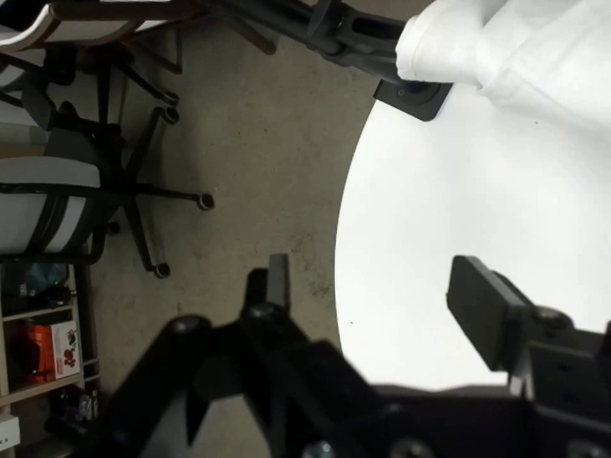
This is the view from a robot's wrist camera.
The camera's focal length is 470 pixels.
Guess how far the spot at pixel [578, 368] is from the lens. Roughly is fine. Looks like 0.1 m.
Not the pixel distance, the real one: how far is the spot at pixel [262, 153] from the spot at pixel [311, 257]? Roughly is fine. I'd say 0.4 m.
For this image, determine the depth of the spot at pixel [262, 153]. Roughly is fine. Maybe 1.7 m.
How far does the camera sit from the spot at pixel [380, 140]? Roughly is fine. Somewhere near 0.6 m.
